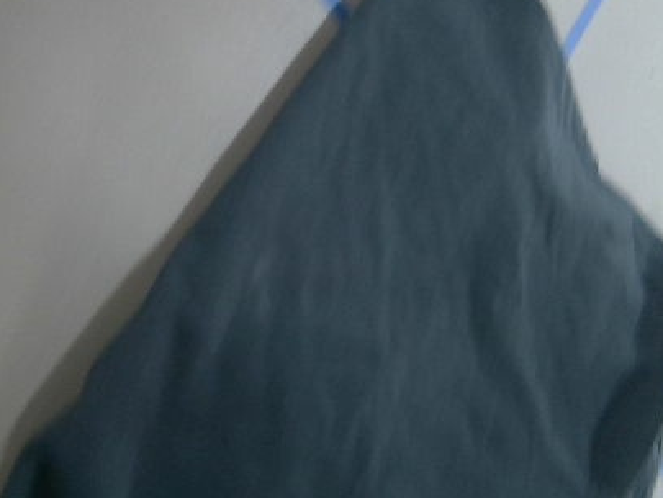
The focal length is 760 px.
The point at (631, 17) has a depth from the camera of 48.7 cm.
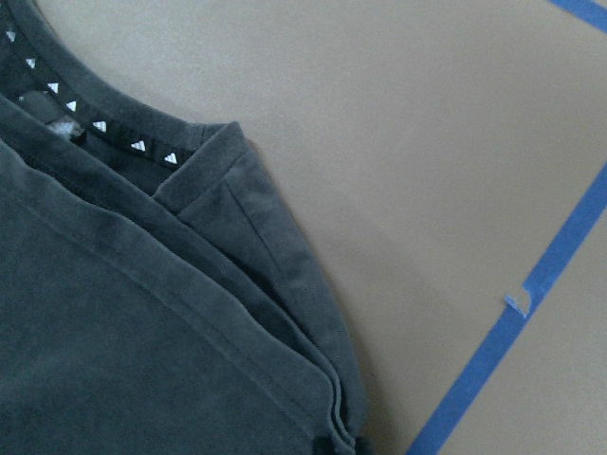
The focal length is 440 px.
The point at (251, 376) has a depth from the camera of 18.0 cm.
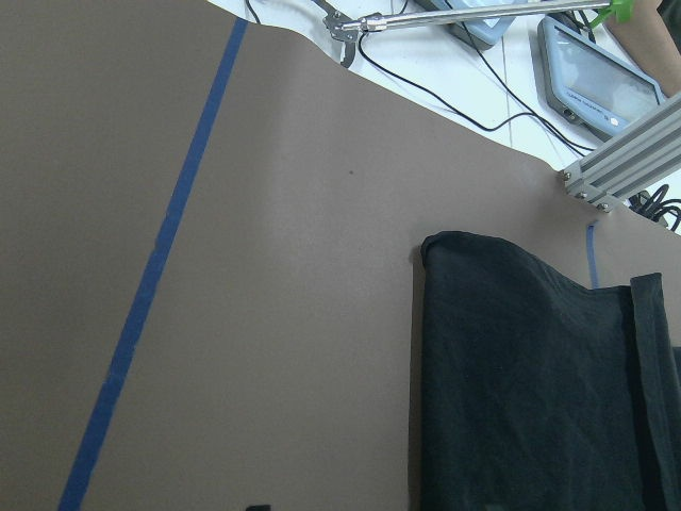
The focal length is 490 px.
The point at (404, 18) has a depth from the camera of 66.8 cm.
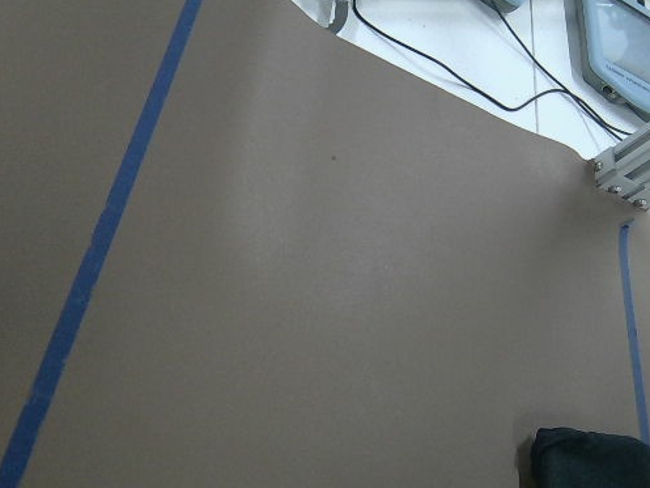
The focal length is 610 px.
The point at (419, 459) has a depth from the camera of 34.9 cm.
